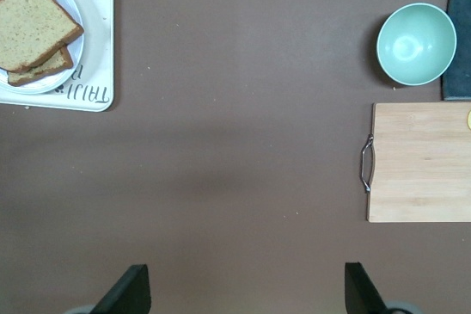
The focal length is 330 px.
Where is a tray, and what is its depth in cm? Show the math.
Position in the image: (435, 167)
Edges: (455, 102), (455, 221)
Size in the image = 221 - 102 = 119 px
Physical size ~ 23.7 cm
Distance from the camera = focal length * physical size / size in the image = 330 * 23.7 / 119 = 65.7 cm
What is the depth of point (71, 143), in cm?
64.3
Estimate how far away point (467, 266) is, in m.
0.687
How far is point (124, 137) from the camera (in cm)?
64.1
